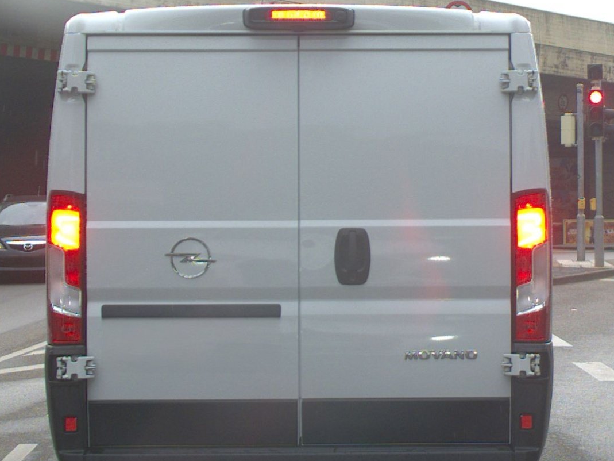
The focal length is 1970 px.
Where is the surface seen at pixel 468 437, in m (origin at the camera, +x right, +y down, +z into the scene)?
(0.63, 0.81, 7.71)

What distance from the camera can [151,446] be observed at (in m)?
7.68

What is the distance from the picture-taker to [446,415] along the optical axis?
766 cm

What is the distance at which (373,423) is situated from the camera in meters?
7.72

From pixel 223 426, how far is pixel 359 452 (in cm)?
55

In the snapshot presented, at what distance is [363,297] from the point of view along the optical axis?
7.73m

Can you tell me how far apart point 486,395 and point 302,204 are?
1.04 metres

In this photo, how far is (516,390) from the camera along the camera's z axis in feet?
25.3

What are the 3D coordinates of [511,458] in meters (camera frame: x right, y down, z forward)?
(0.80, 0.88, 7.65)

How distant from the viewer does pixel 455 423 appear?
7702mm

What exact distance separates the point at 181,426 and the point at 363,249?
39.0 inches

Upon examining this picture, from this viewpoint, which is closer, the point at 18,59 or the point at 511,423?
the point at 511,423

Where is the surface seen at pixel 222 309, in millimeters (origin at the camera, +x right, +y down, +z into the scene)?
(-329, 307, 7716)

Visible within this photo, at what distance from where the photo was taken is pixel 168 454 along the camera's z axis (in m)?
7.78

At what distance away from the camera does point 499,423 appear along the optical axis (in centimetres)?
765

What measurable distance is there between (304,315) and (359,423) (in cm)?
48

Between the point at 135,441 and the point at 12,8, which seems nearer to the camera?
the point at 135,441

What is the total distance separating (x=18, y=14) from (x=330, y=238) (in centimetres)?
3644

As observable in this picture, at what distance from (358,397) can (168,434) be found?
2.49ft

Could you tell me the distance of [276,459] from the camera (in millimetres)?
7712

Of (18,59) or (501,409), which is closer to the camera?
(501,409)
